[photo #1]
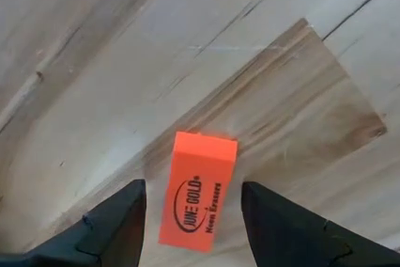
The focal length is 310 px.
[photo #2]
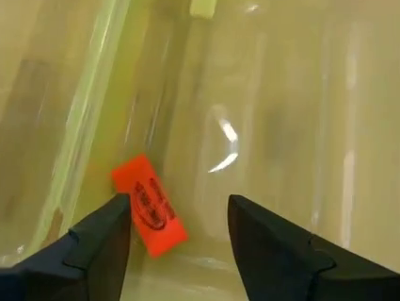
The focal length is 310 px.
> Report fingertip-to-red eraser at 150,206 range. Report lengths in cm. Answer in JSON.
{"result_cm": 4.9}
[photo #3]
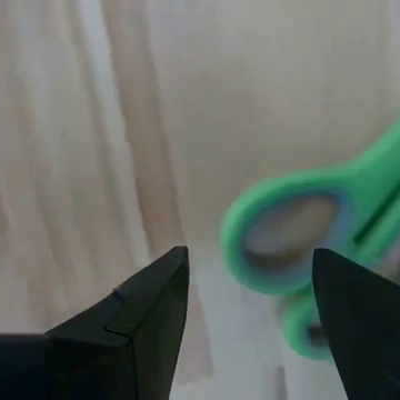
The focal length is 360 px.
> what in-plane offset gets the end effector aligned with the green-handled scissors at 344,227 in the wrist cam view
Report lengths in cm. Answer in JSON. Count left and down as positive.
{"left_cm": -3.4, "down_cm": -0.2}
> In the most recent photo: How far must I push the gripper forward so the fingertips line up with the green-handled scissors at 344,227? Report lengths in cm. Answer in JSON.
{"result_cm": 2.6}
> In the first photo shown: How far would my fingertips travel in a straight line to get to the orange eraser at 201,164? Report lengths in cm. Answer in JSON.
{"result_cm": 1.4}
